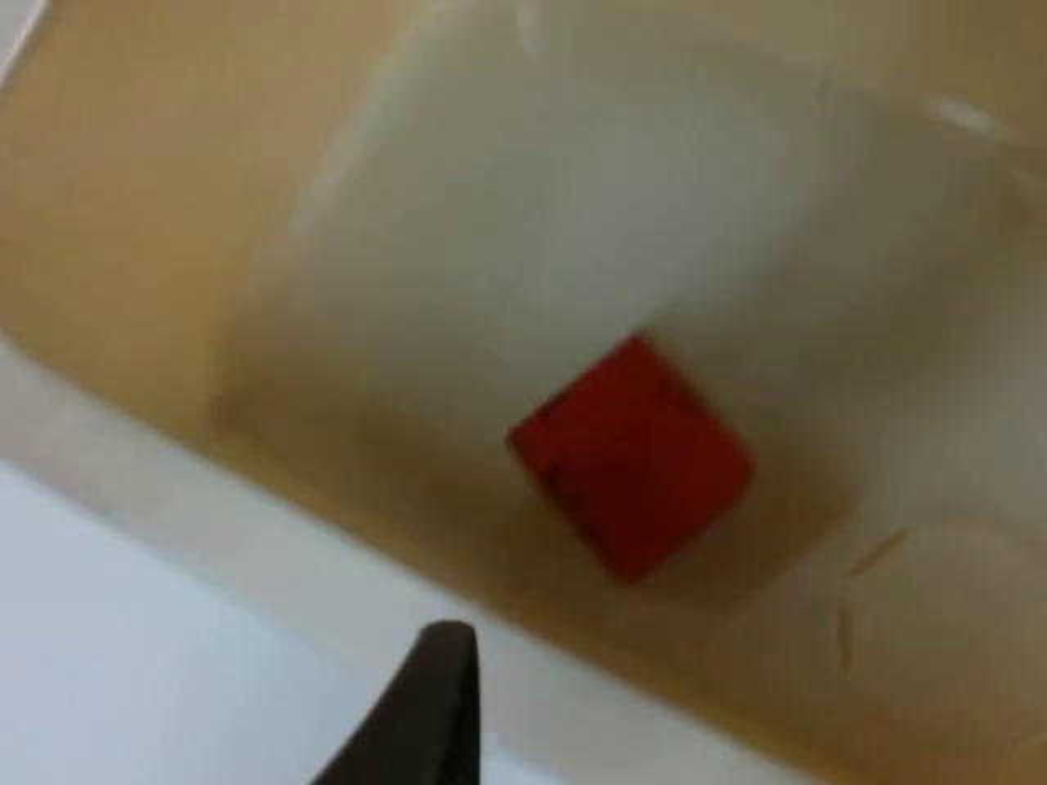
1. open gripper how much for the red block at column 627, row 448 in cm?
approx. 6 cm
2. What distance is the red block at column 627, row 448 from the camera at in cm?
approx. 31 cm
